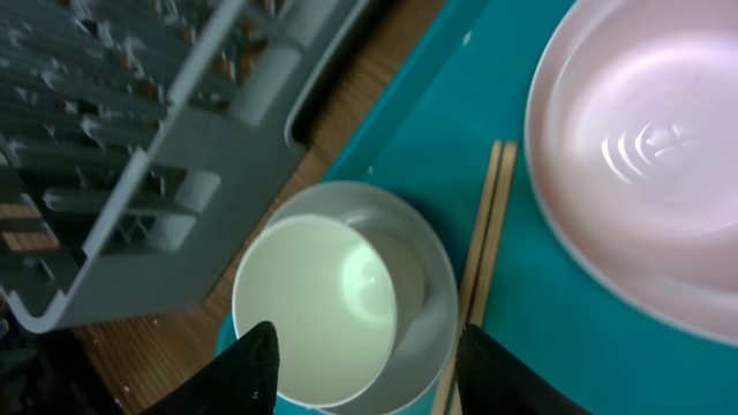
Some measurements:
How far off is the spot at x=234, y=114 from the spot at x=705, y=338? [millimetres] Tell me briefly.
It comes to 254 mm.
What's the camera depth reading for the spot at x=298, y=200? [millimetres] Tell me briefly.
205 mm from the camera.
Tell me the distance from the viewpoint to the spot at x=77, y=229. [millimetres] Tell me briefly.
It's about 272 mm away.
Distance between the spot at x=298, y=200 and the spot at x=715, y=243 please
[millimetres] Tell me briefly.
Around 201 mm, point to point.
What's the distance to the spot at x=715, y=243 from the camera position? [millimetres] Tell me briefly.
It's 169 mm away.
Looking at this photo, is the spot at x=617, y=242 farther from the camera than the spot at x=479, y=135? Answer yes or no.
no
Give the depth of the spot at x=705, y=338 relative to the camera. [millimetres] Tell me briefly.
Approximately 171 mm.
